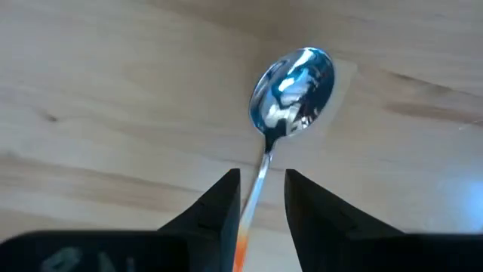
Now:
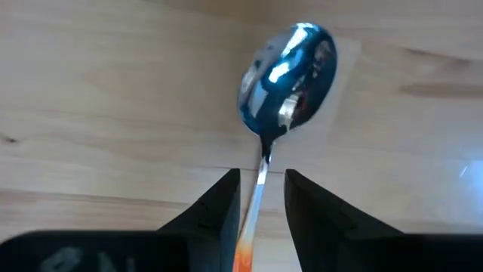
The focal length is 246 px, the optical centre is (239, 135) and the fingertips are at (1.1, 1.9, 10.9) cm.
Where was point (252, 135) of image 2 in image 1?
[258, 134]
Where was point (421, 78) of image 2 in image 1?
[406, 99]
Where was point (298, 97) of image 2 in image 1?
[301, 105]
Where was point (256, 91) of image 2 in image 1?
[267, 97]
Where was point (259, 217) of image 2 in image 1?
[257, 209]
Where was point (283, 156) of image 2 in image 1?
[283, 155]
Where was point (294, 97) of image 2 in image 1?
[298, 105]
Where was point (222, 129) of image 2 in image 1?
[231, 126]
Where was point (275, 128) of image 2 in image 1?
[279, 130]
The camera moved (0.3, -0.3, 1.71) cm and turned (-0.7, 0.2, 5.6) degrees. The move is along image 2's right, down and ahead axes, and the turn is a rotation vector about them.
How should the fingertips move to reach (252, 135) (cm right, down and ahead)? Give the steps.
Same point in image 1: (258, 134)
Lens distortion: small
Corrected for the turn = (258, 134) rotated by (0.7, -0.2, -5.6) degrees = (257, 129)
Parallax in y = 129 - 135 = -6 px, too small to triangulate
Estimated depth ≈ 11.0 cm
Right of the camera = (x - centre x) × depth / focal length = (252 - 239) × 11.0 / 246 = 0.6 cm
Down from the camera = (y - centre y) × depth / focal length = (135 - 135) × 11.0 / 246 = 0.0 cm
Offset = (right, down, depth) - fingertips = (0.6, 0.0, 11.0) - (1.1, 1.9, 10.9) = (-0.5, -1.9, 0.1) cm
Would closing now pinch that exact spot? maybe
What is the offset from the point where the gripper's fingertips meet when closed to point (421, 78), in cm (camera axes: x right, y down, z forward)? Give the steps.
Same point in image 1: (406, 99)
Lens distortion: small
Corrected for the turn = (406, 99) rotated by (0.7, -0.2, -5.6) degrees = (401, 80)
Parallax in x = 401 - 421 = -20 px
Pixels from centre = 401 - 239 = 162 px
Depth = (focal length × move right - pixels from centre × move ahead) / parallax = (246 × 0.3 - 162 × 1.71) / (-20) = (73.8 - 277.02) / (-20) = -203.22 / (-20) = 10.2 cm
Right of the camera ≈ 7.7 cm
Down from the camera ≈ -2.4 cm
Offset = (right, down, depth) - fingertips = (7.7, -2.4, 10.2) - (1.1, 1.9, 10.9) = (6.6, -4.3, -0.7) cm
Would closing now pinch that exact spot? no
